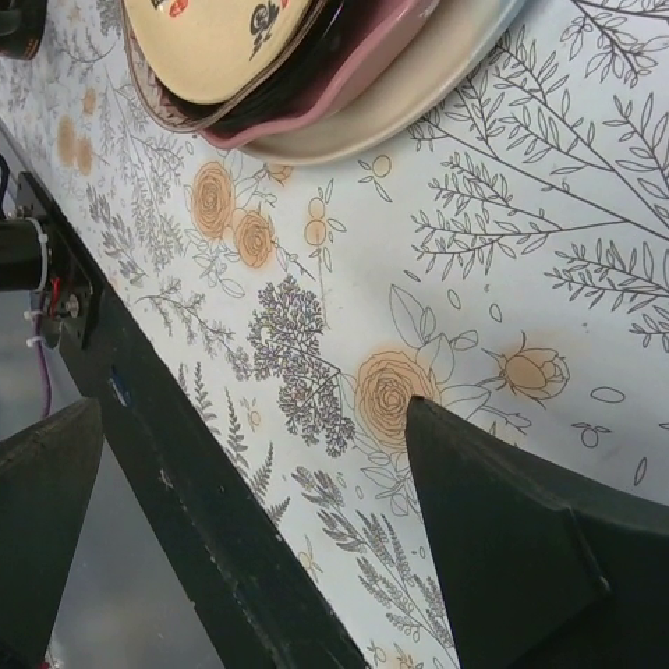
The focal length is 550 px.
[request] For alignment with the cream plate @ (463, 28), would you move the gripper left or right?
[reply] It's right for the cream plate @ (463, 28).
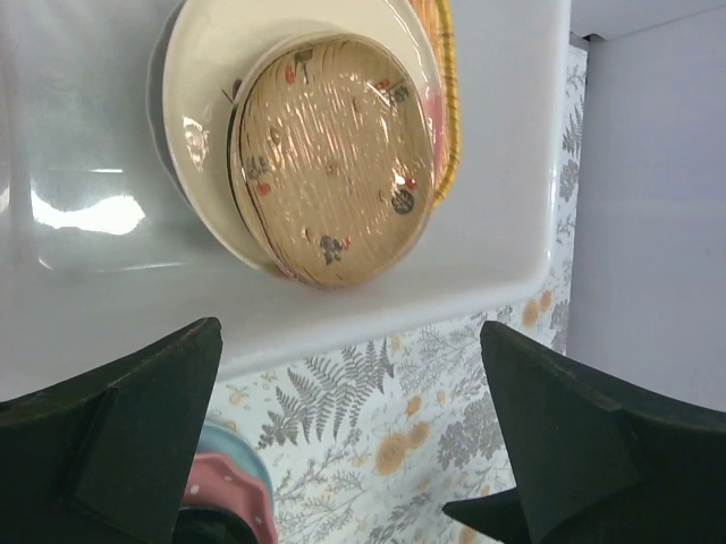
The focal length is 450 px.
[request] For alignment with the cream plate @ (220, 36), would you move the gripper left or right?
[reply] It's left for the cream plate @ (220, 36).
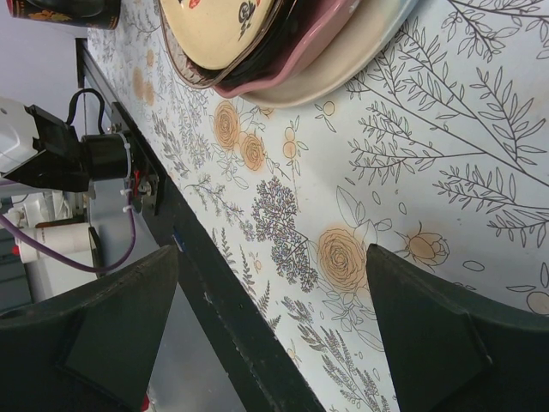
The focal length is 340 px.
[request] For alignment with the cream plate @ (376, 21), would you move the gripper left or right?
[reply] It's right for the cream plate @ (376, 21).
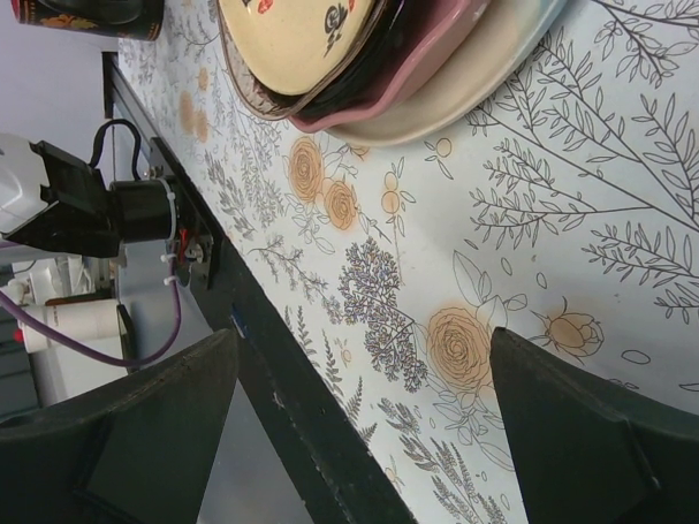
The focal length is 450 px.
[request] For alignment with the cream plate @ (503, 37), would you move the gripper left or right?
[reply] It's right for the cream plate @ (503, 37).
